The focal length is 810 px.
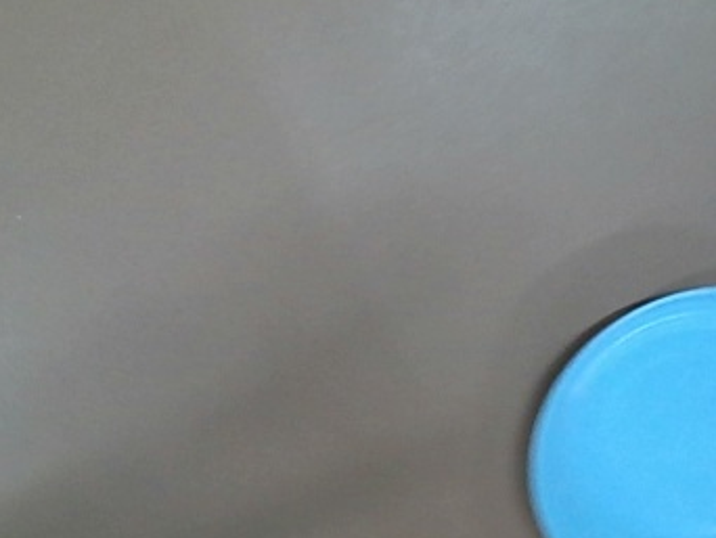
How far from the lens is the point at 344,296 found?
453 mm

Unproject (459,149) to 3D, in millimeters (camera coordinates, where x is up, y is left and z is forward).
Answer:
(63, -55, 438)

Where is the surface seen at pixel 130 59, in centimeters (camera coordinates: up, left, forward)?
(10.7, 11.7, 44.1)

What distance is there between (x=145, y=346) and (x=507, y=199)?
218 millimetres

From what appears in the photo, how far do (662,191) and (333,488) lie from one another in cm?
25.1

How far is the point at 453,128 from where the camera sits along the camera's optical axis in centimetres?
43.6

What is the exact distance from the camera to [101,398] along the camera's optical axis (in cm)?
47.0

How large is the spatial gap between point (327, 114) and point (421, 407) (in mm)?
170

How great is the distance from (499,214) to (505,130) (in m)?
0.044

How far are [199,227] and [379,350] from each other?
0.119 m

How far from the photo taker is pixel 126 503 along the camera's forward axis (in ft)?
1.570

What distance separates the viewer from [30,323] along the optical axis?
1.528 ft

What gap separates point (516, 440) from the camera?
1.505ft

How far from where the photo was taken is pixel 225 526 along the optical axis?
477 millimetres

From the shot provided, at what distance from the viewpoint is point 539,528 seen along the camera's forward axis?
0.466 m

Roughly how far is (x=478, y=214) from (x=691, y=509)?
8.54 inches

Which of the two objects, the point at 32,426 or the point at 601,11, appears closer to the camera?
the point at 601,11

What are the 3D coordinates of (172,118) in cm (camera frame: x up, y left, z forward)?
(7.8, 9.7, 44.5)

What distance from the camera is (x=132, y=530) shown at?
0.481 m

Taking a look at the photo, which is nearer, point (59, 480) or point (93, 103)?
point (93, 103)

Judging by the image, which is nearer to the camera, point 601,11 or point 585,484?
point 601,11
